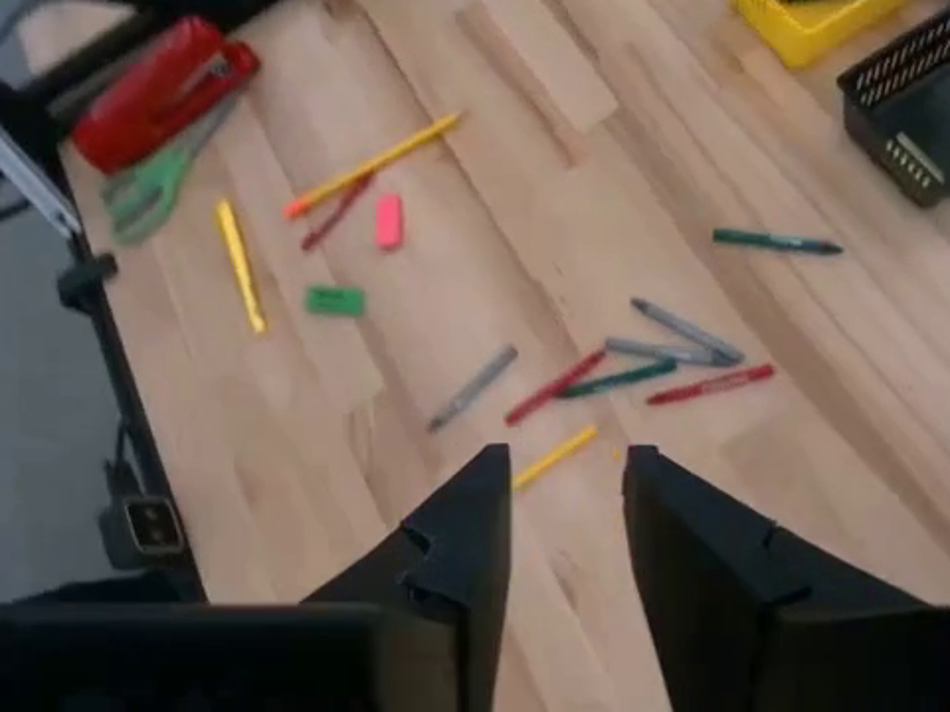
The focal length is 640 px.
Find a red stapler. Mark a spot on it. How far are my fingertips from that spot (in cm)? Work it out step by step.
Where the fingertips would meet: at (575, 470), depth ≈ 10.9 cm
Red stapler: at (194, 68), depth ≈ 57.9 cm
Forward = object depth - fingertip depth = 57.9 - 10.9 = 47.0 cm
Right of the fingertips ≈ -30.0 cm
Down from the fingertips ≈ -28.5 cm
Straight-line distance = sqrt(forward^2 + right^2 + down^2) = sqrt(47.0^2 + (-30.0)^2 + (-28.5)^2) = 62.6 cm
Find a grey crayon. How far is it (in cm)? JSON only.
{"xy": [503, 358], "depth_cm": 47.8}
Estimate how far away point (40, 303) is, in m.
1.648
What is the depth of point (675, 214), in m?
0.483
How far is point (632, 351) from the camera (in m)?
0.460
